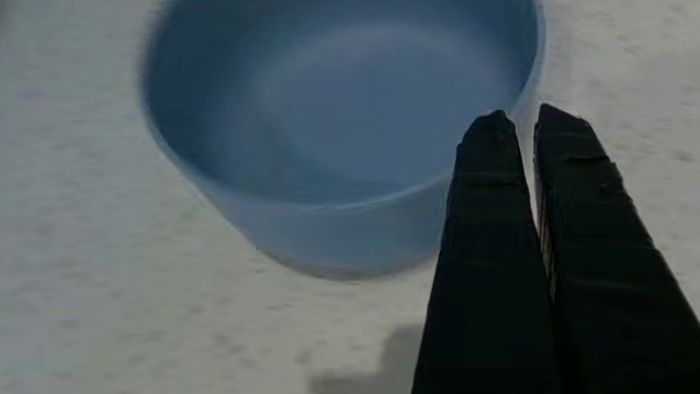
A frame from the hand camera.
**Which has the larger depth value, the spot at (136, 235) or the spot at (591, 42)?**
The spot at (136, 235).

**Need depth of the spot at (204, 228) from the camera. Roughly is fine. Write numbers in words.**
Twenty-seven centimetres.

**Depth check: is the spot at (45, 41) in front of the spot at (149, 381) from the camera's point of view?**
No.

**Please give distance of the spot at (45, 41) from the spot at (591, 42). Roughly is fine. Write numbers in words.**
Twenty-five centimetres.

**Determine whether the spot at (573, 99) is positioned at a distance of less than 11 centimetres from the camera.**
No.

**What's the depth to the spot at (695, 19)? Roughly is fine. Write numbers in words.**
Twenty-three centimetres.

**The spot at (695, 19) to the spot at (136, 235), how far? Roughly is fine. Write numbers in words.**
Twenty-two centimetres.

